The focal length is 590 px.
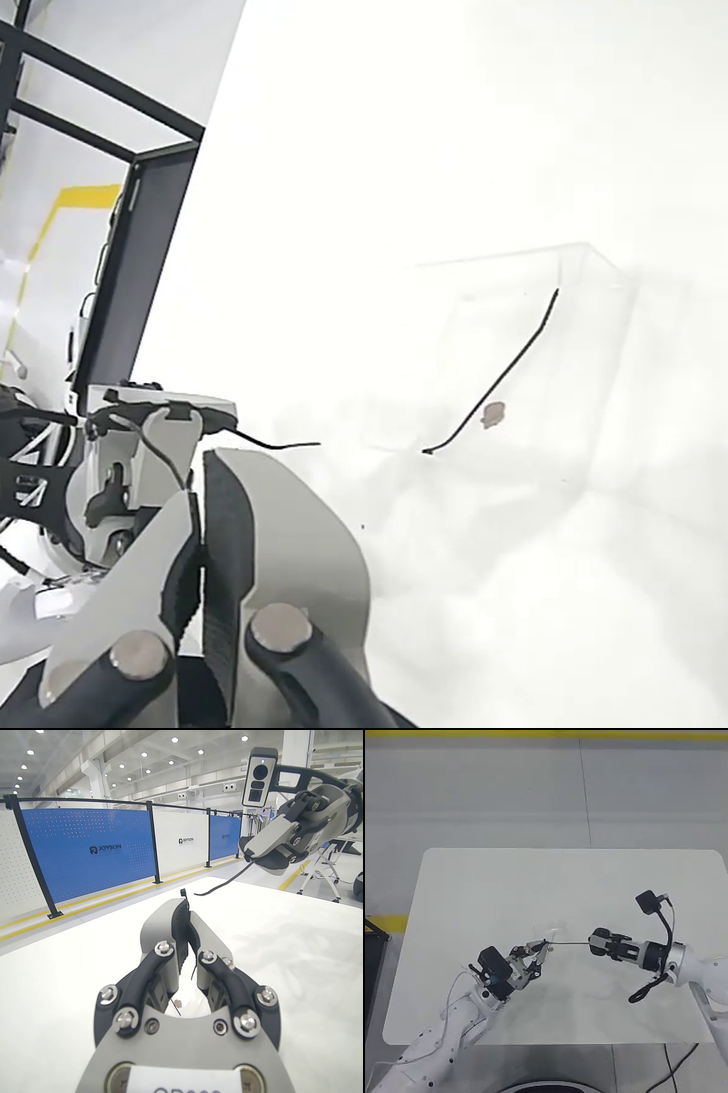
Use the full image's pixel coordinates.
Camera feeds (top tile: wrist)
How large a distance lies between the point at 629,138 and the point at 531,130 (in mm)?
54

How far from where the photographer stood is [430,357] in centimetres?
35.2

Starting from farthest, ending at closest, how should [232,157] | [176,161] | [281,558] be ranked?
[176,161] > [232,157] > [281,558]

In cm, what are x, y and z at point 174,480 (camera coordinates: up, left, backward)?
(-4.5, 7.3, -21.8)

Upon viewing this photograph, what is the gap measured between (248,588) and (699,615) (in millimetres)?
213

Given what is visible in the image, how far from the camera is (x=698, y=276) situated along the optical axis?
0.896ft

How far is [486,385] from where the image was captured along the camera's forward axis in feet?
1.064

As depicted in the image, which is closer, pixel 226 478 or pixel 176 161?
pixel 226 478

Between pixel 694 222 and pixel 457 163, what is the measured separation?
139mm

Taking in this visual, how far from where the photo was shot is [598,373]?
289 mm

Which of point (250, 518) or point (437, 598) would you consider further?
point (437, 598)

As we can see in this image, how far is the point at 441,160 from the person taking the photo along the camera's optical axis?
0.386m

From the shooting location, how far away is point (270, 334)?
1.490 feet

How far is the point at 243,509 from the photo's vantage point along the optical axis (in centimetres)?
10.1

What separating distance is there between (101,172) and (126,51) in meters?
0.488

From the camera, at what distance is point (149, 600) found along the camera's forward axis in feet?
0.283

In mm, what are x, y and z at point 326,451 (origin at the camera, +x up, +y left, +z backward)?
(-57, 25, -386)

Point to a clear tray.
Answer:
(593, 351)
